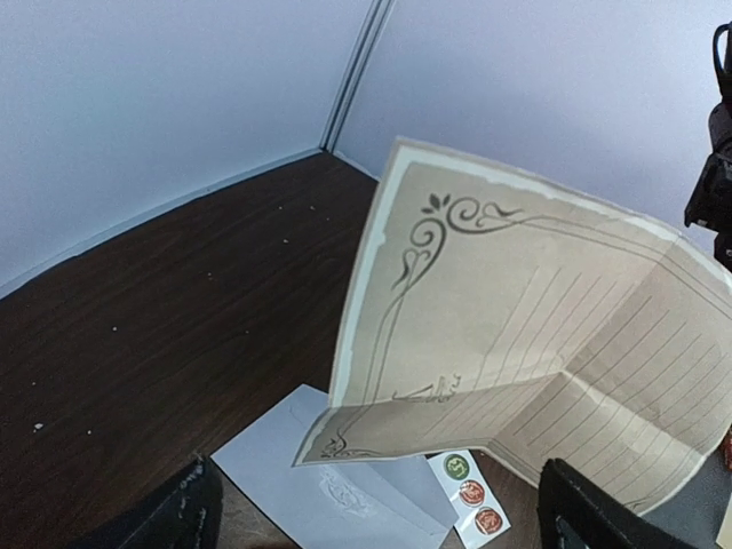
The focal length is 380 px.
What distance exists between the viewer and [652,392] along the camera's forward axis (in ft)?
0.556

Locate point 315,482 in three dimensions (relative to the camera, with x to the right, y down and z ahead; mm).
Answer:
(-57, 183, 328)

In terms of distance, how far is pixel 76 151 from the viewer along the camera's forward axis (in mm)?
345

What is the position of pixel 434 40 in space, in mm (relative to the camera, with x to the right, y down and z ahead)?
(118, -497, 667)

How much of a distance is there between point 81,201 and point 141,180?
0.324 feet

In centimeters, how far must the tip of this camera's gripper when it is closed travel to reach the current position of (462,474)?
34.6

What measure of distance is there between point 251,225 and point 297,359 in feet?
0.790

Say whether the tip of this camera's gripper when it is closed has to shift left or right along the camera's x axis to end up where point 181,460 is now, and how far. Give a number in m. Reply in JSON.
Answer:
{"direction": "left", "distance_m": 0.177}

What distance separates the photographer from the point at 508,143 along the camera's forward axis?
69.7 centimetres

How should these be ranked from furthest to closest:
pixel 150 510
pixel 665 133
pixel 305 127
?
pixel 305 127, pixel 665 133, pixel 150 510

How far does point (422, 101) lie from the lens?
74.2cm

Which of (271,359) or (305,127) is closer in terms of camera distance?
(271,359)

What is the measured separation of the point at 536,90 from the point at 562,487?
0.733 m

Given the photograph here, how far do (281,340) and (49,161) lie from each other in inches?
14.01

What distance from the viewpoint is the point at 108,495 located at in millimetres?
241

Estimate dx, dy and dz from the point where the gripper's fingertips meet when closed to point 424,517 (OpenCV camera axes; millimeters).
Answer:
(48, 178, 244)

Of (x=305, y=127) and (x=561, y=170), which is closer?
(x=561, y=170)

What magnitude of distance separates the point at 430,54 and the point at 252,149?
1.331 feet

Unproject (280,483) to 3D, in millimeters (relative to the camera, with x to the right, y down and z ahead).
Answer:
(-87, 180, 315)

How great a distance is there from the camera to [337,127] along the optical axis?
84.7 centimetres

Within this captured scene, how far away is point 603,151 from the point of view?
610mm

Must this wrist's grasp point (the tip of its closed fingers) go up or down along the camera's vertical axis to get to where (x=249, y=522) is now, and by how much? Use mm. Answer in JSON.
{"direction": "down", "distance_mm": 151}

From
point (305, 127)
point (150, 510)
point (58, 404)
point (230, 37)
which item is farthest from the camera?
point (305, 127)

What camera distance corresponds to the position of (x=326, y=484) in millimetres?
330

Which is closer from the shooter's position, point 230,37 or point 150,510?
point 150,510

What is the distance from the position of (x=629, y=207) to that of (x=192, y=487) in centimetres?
79.3

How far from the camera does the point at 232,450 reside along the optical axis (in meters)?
0.320
